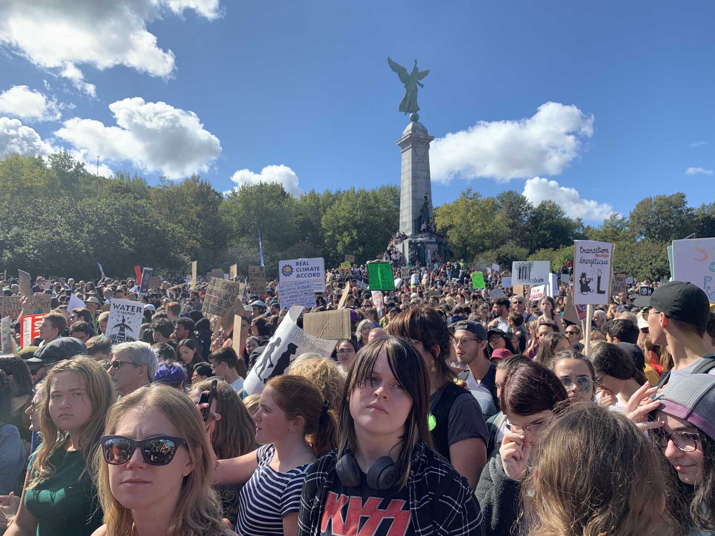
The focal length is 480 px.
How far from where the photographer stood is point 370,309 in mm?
9078

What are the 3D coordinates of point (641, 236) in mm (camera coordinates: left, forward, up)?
(-33183, 55688, 3692)

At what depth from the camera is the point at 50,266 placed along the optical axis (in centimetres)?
3125

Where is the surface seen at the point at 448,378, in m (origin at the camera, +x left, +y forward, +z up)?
(-0.50, 2.64, -0.61)

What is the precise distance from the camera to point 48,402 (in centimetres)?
259

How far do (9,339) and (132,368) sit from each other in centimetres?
363

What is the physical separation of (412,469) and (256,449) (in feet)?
4.14

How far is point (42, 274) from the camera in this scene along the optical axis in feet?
102

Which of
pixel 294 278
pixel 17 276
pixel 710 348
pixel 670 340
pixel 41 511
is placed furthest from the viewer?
pixel 17 276

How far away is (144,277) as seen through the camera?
12.8 meters

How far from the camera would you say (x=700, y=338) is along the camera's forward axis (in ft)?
8.71

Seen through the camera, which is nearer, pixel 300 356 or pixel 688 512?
pixel 688 512

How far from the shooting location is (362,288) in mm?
21969

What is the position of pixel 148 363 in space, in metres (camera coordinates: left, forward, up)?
(1.65, 3.76, -0.75)

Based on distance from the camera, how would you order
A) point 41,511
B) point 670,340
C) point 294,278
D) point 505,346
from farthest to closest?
point 294,278 > point 505,346 > point 670,340 > point 41,511

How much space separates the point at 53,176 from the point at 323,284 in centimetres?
5058

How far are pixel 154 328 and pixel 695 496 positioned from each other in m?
6.36

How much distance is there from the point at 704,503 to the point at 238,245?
2050 inches

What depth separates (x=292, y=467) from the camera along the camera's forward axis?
86.5 inches

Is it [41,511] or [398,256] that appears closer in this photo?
[41,511]

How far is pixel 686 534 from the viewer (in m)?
1.70

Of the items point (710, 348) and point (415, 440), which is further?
point (710, 348)

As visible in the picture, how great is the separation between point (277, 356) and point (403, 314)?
193cm
